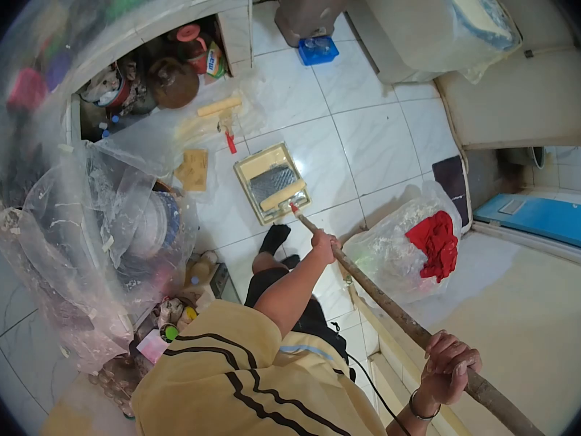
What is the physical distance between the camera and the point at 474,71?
2.189 ft

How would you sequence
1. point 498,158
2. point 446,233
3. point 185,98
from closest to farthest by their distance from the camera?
point 446,233 < point 185,98 < point 498,158

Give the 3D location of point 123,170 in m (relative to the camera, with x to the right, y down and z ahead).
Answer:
(-0.781, -0.224, 0.813)

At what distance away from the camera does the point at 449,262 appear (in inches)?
30.79

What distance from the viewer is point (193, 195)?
1.102 m

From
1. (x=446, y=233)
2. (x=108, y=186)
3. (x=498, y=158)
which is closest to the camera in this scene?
(x=108, y=186)

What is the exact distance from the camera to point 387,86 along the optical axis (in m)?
1.111

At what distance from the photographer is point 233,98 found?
1.022 metres

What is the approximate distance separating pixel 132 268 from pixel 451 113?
1.959 m

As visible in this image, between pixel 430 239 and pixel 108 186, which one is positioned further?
pixel 430 239

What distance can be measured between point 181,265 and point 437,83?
191.2cm

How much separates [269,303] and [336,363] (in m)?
0.208

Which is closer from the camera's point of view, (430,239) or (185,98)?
(430,239)

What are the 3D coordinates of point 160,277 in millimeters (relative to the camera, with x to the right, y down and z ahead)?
(-490, 224, 720)

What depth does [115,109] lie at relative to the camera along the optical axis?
2.288 feet

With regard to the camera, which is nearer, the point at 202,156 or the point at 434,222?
the point at 434,222

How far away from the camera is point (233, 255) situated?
1.158 meters

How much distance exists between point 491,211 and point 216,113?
6.789 ft

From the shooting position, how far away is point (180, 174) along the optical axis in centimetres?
106.9

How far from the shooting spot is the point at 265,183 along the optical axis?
112.2 cm

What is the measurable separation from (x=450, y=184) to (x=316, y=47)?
123.0cm

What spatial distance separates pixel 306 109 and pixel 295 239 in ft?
2.332

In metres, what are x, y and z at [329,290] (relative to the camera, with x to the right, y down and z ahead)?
(0.242, 0.456, 1.341)
